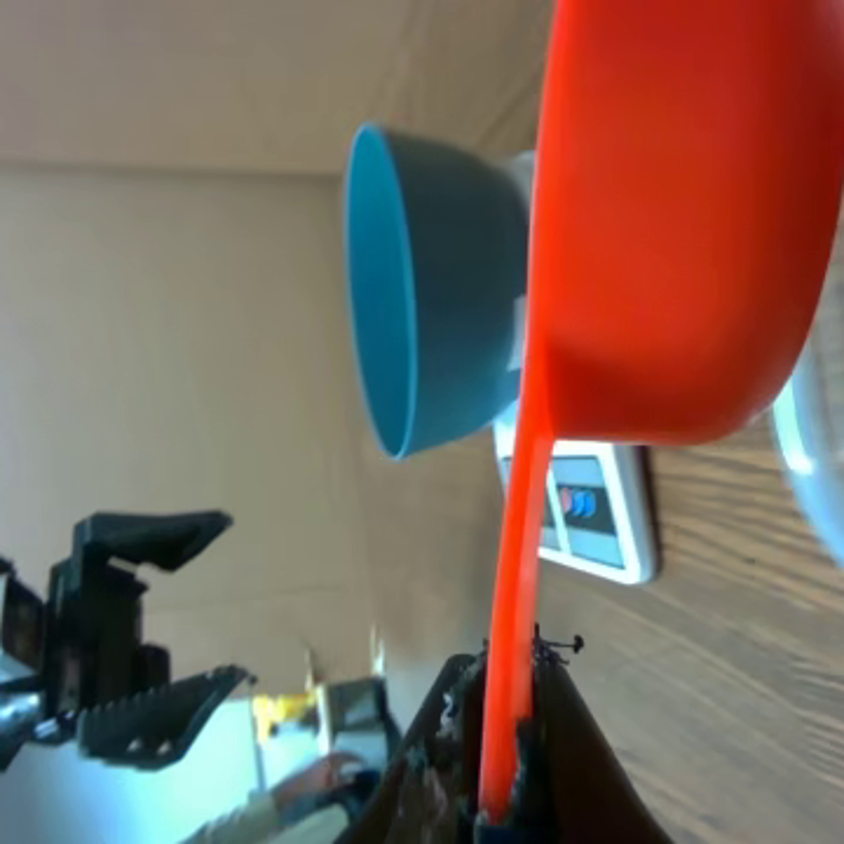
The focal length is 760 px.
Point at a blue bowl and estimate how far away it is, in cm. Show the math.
Pixel: (439, 219)
Opposite edges: (436, 144), (436, 444)
Span in the image = 444 − 144 = 300 px
Actual span ≈ 13.6 cm
Distance from the camera = focal length × actual span / span in the image = 760 × 13.6 / 300 = 34.5 cm
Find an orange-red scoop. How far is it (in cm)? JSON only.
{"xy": [699, 90], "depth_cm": 8.6}
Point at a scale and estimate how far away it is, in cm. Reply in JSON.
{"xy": [594, 523], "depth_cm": 37.2}
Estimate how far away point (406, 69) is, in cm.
70.7
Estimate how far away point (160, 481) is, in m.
1.046
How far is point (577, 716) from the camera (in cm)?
7.6
